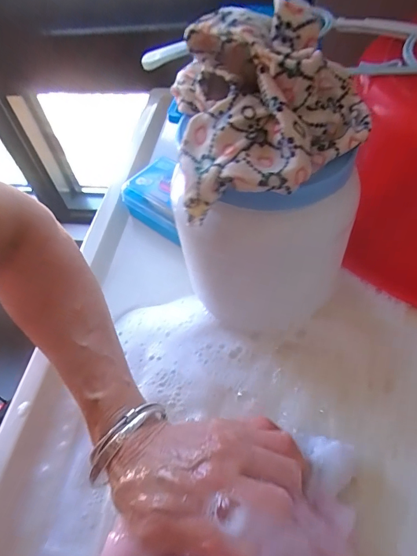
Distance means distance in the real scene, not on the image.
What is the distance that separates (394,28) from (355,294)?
0.243 m

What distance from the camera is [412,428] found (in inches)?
11.34

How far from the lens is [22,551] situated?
266 millimetres

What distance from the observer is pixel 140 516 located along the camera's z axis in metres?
0.206

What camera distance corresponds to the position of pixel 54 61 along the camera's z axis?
0.675 m

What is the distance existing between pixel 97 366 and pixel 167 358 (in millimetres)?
86

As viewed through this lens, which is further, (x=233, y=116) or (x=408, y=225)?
(x=408, y=225)

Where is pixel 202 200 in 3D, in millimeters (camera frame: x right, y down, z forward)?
(-3, -45, 217)

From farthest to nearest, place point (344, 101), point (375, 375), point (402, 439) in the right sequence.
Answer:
point (375, 375)
point (402, 439)
point (344, 101)

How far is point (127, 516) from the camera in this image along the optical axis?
21.4cm

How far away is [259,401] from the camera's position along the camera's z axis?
0.311 meters

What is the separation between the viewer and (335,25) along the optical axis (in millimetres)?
367

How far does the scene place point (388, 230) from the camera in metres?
0.354

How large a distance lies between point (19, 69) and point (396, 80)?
657mm

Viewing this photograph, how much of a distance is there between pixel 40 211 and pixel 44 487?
216 mm

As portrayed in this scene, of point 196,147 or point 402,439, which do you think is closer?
point 196,147

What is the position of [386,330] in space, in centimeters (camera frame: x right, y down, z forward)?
(16.1, 4.8, 33.3)

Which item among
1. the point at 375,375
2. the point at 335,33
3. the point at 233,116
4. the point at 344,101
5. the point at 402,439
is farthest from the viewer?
the point at 335,33

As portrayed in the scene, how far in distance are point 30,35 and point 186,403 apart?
0.668 m

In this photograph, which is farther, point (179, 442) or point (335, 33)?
point (335, 33)

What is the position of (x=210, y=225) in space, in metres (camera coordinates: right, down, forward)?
(0.002, -0.036, 0.254)

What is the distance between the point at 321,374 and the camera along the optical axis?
12.62 inches

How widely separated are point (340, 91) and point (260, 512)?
255 mm
